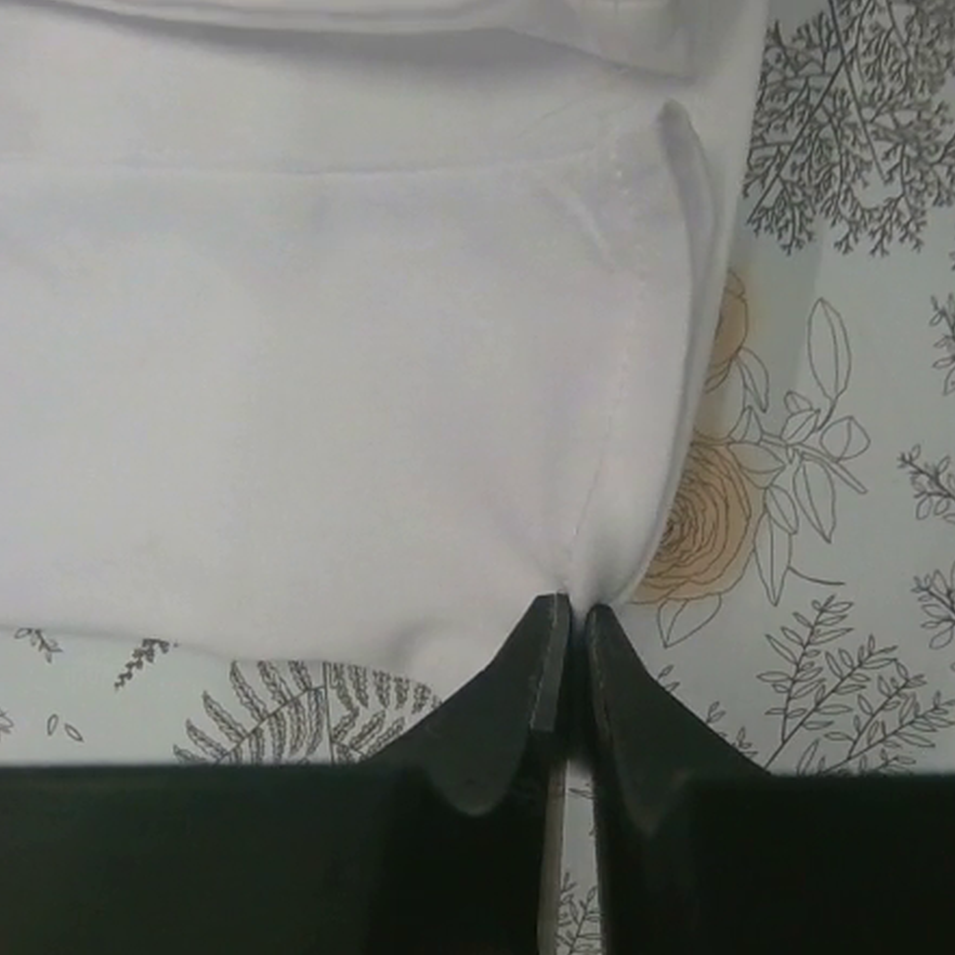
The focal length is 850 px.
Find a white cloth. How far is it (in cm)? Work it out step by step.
Location: (234, 276)
Endpoints: (334, 37), (334, 657)
Size in the image = 657 - 37 = 620 px
Real size ≈ 13.2 cm
Distance from the camera = focal length * real size / size in the image = 850 * 13.2 / 620 = 18.1 cm
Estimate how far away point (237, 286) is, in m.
0.182
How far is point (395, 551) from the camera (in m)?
0.184
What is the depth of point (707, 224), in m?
0.174
